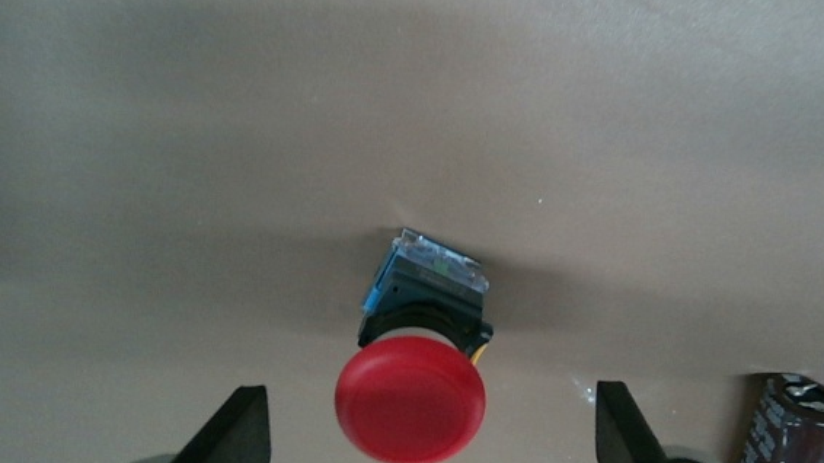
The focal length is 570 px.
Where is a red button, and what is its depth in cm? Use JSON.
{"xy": [409, 392], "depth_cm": 13.9}
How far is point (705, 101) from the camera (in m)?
0.196
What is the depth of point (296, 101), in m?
0.194
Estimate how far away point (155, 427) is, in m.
0.232
